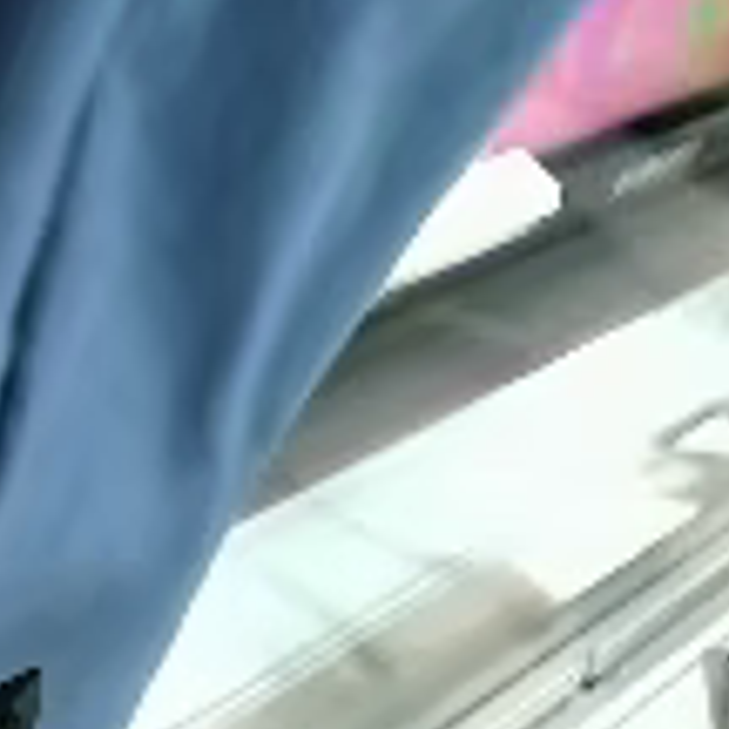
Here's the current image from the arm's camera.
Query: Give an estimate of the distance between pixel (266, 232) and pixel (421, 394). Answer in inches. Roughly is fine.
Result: Measured in 3D, the distance from pixel (266, 232) to pixel (421, 394) is 3 inches.
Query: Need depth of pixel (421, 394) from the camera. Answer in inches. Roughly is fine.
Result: The picture puts pixel (421, 394) at a depth of 11 inches.
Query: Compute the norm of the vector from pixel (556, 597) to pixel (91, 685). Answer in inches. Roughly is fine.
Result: Pixel (91, 685) lies at a distance from pixel (556, 597) of about 6 inches.
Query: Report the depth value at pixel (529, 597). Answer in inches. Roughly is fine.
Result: Relative to the camera, pixel (529, 597) sits at a depth of 14 inches.
